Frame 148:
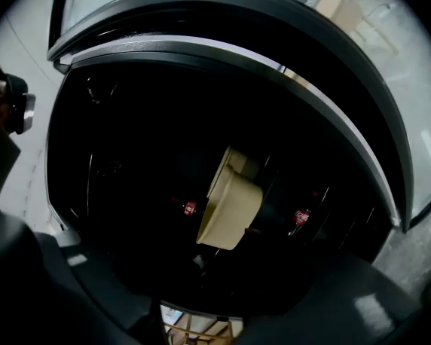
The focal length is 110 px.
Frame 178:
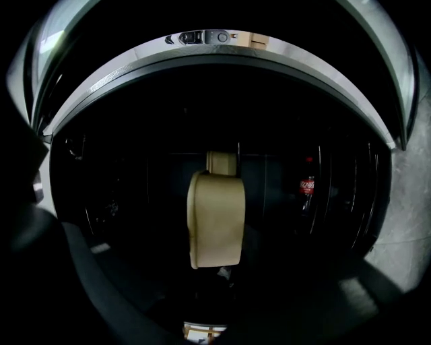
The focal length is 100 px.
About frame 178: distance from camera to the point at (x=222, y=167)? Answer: The distance from the camera to the point at (x=222, y=167) is 26 cm.
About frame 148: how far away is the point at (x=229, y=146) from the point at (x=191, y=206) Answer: From the point at (x=191, y=206) to the point at (x=229, y=146) it is 22 cm.
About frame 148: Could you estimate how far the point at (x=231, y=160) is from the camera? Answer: Relative to the camera, the point at (x=231, y=160) sits at a depth of 30 cm.
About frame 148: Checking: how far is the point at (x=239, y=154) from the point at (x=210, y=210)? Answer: The distance separating the point at (x=239, y=154) and the point at (x=210, y=210) is roughly 16 cm.
